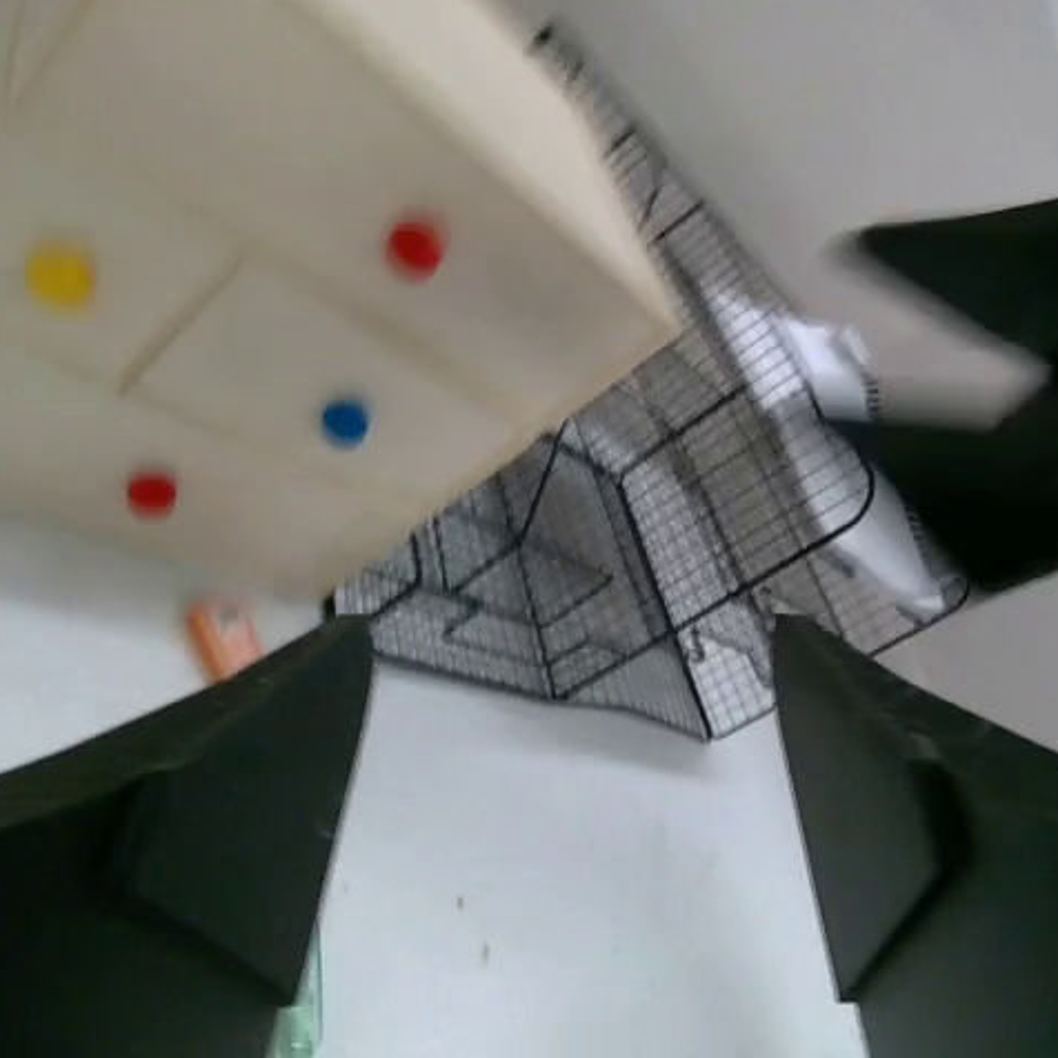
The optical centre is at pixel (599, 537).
> Compute the position of the red knob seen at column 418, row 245 relative to the camera in inches. Axis convention: x forward, y right, z down.
[11.6, -2.4, -3.9]
